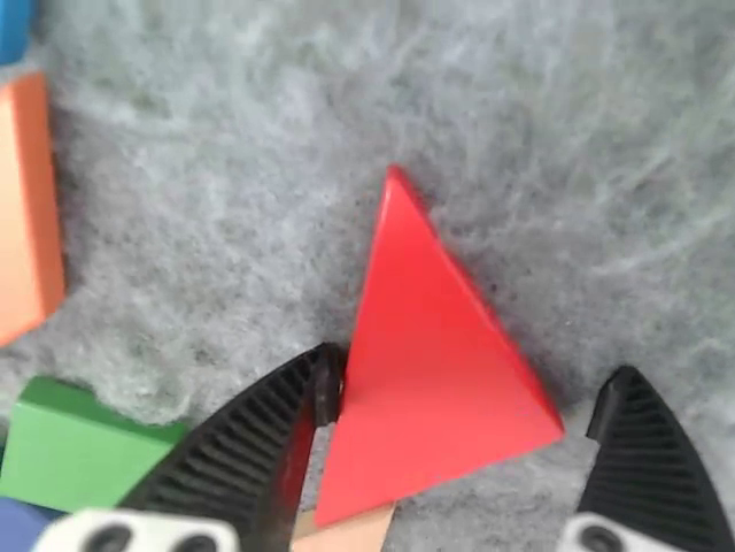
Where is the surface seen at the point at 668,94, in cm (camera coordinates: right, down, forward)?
(4.7, -2.9, 8.4)

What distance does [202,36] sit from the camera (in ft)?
0.273

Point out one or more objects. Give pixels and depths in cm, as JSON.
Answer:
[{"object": "green square", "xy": [69, 453], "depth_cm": 12.1}, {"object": "grey carpet", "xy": [230, 206], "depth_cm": 9.8}, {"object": "red triangle", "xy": [432, 381], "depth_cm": 10.8}, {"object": "orange parallelogram", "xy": [24, 206], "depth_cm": 9.2}]

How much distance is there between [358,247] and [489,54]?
4.1cm

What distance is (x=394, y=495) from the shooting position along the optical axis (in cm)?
12.6

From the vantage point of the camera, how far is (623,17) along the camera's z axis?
79 mm

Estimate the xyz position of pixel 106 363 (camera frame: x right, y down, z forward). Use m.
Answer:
(-0.061, 0.020, 0.118)

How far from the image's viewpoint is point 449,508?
139 mm

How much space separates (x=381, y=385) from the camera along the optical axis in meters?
0.111

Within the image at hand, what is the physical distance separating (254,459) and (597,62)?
8.5 centimetres

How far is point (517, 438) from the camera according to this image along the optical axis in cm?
11.1

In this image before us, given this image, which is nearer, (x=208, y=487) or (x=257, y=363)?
(x=208, y=487)

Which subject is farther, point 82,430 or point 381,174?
point 82,430

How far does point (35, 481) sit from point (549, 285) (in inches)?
5.09

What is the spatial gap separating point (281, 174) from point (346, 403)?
0.052 meters

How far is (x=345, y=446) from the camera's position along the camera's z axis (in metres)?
0.121

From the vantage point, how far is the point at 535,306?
0.346ft
